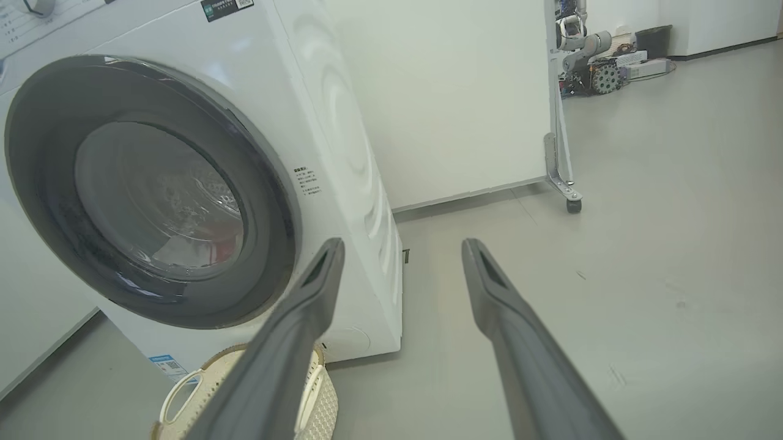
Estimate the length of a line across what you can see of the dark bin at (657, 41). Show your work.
Physical size ≈ 23.4 cm
Endpoints: (636, 45), (669, 40)
Size in pixels = √((669 − 636)² + (45 − 40)²) = 33 px
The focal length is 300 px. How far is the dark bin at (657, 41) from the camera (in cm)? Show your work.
Distance from the camera = focal length × physical size ÷ size in pixels = 300 × 23.4 ÷ 33 = 212.7 cm
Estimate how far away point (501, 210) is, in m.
1.101
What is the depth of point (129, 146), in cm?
47.3
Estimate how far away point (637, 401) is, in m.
0.472
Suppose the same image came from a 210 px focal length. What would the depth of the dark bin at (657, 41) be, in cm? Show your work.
Distance from the camera = focal length × physical size ÷ size in pixels = 210 × 23.4 ÷ 33 = 148.9 cm
